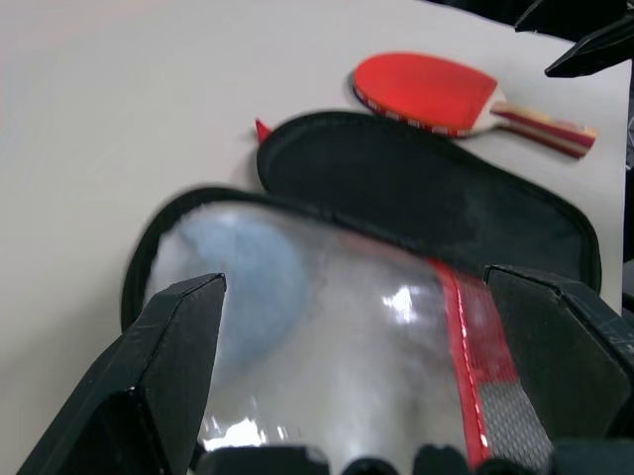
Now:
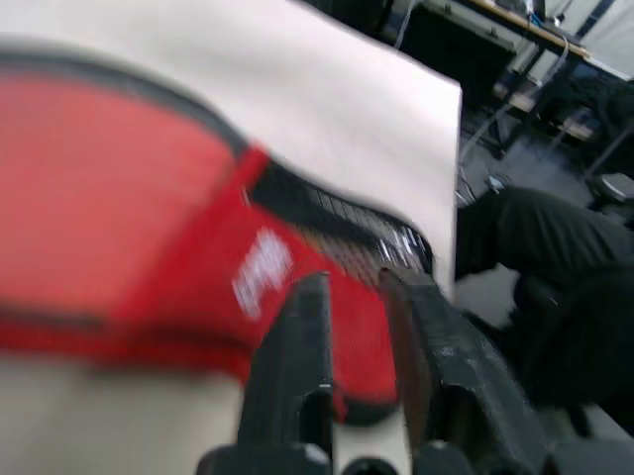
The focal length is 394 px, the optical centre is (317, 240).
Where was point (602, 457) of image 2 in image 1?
on the gripper
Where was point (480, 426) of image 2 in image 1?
on the gripper
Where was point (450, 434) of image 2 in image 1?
on the gripper
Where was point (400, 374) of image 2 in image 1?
on the gripper
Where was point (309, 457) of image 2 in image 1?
on the gripper
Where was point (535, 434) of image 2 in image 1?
on the gripper
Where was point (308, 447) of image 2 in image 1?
on the gripper
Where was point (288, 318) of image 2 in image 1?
on the gripper
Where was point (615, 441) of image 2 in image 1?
on the gripper
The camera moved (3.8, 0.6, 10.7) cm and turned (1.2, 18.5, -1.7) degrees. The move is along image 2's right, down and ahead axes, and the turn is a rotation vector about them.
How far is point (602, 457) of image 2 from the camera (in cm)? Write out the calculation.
Match in image 1: it moves with the camera, so can't triangulate
Depth by eye: about 5.1 cm
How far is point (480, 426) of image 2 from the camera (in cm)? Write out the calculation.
Match in image 1: it moves with the camera, so can't triangulate
Depth by eye: about 6.0 cm
